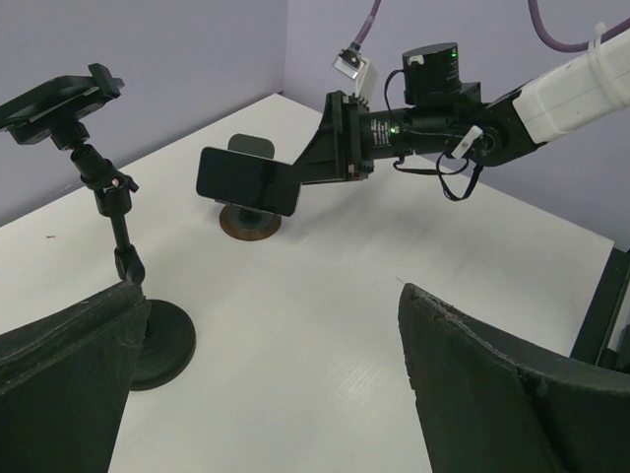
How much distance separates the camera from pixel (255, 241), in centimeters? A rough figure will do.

approximately 61 centimeters

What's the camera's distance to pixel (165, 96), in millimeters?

approximately 735 millimeters

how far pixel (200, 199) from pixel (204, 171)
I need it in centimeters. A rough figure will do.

approximately 10 centimeters

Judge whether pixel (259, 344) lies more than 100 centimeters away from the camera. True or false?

false

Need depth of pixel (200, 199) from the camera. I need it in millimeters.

approximately 669 millimeters

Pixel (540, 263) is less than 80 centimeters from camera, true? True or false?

true

